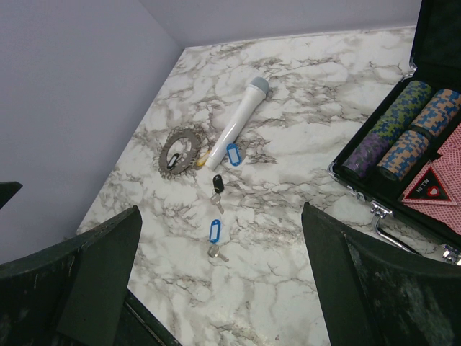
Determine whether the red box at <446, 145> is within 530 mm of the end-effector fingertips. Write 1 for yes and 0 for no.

1

